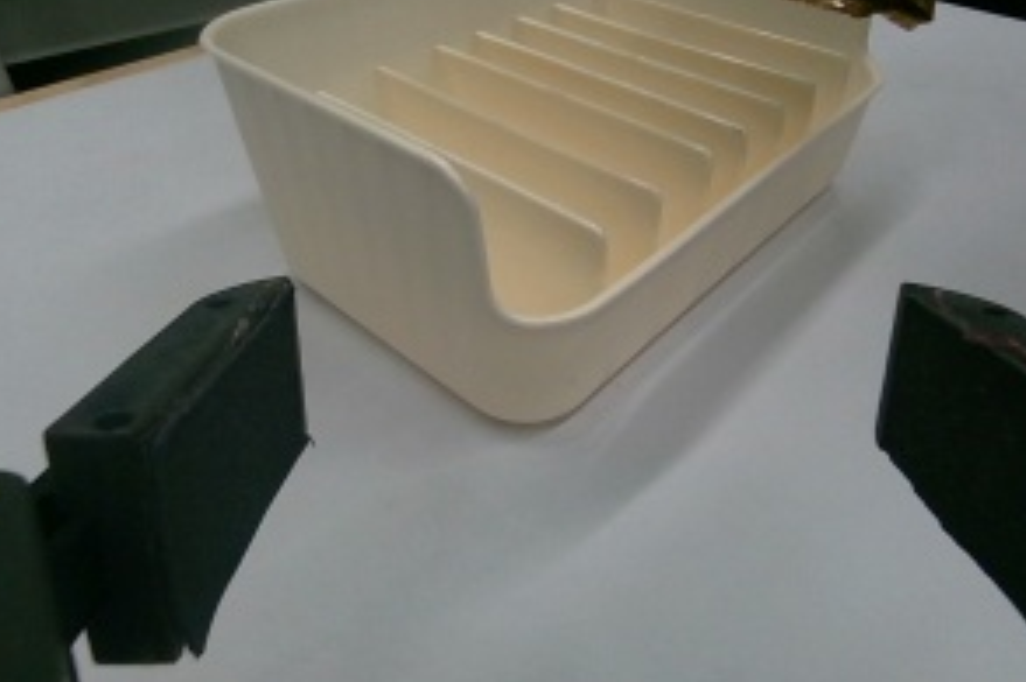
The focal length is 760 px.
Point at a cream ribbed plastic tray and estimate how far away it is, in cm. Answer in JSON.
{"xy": [355, 155], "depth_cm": 19.8}
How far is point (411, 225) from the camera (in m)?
0.198
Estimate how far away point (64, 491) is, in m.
0.064
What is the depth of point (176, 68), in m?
0.440
